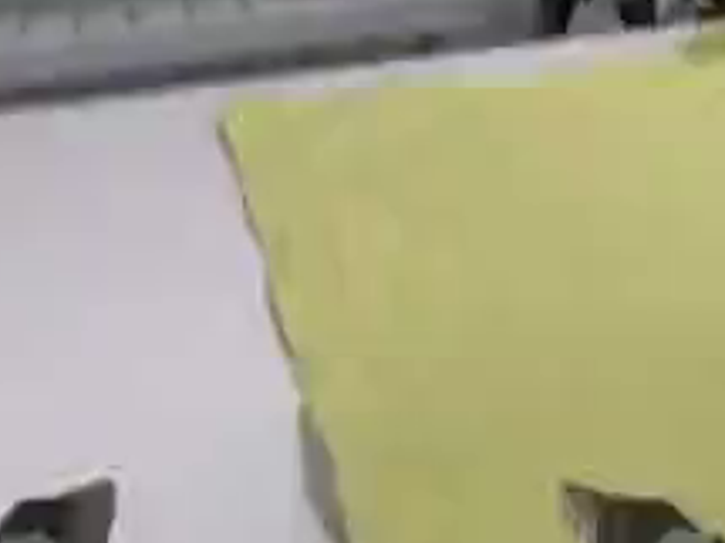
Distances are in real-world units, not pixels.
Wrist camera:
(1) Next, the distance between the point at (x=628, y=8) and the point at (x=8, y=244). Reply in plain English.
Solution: It comes to 0.988 m.
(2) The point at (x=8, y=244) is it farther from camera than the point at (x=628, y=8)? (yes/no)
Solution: No
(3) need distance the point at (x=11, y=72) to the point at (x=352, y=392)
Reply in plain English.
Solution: About 0.804 m apart.
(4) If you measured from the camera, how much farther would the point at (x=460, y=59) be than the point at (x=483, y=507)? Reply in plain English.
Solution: The gap is 0.371 m.
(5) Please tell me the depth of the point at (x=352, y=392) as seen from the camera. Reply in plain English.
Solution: 0.339 m.
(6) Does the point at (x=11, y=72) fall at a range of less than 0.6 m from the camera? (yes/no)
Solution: No
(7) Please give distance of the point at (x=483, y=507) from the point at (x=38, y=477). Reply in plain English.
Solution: Best guess: 0.123 m.
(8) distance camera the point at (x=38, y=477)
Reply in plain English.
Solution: 0.309 m, roughly.
